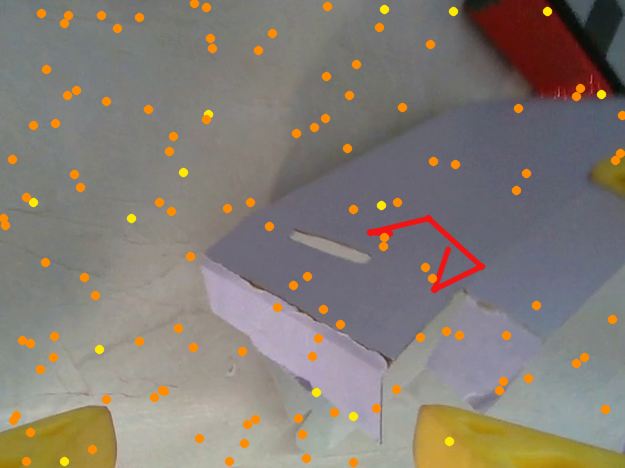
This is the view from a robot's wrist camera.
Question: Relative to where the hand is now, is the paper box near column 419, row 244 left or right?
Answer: right

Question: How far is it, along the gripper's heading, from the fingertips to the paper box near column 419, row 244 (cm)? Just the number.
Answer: 9.4

